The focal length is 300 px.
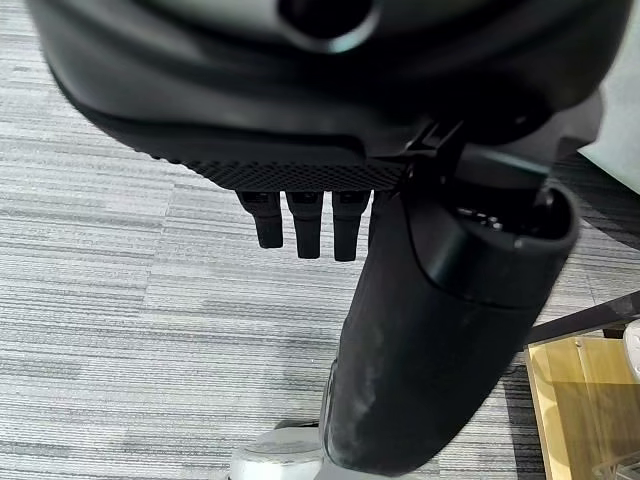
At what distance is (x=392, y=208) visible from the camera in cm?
7.0

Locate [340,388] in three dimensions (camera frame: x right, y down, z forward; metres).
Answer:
(0.002, 0.042, 0.091)

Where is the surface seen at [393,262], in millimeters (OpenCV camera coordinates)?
(13, 3, 68)

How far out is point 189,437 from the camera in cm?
47.1

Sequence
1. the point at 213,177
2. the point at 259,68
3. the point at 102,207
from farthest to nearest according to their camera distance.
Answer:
the point at 102,207
the point at 213,177
the point at 259,68

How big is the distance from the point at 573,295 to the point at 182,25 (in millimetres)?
766

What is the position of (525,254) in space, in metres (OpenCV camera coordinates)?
(0.033, 0.001, 0.054)

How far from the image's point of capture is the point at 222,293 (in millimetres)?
549

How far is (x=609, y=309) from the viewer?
1.223 ft

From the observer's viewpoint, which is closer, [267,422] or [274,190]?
[274,190]

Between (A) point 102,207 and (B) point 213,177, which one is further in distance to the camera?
(A) point 102,207

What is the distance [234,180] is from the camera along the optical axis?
86mm

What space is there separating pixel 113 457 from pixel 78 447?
55 millimetres

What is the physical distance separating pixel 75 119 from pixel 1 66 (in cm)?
25.4

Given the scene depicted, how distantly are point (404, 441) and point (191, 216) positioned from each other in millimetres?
601

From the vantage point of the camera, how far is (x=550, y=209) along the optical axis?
0.188 ft

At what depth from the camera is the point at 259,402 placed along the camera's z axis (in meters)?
0.494

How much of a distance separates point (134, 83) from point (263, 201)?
7.6cm

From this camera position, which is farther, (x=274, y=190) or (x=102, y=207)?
(x=102, y=207)

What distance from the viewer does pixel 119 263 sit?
550 millimetres

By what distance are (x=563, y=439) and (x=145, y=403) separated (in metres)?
0.642

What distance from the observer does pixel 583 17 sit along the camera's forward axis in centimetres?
4.2

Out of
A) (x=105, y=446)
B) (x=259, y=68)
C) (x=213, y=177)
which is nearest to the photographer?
(x=259, y=68)
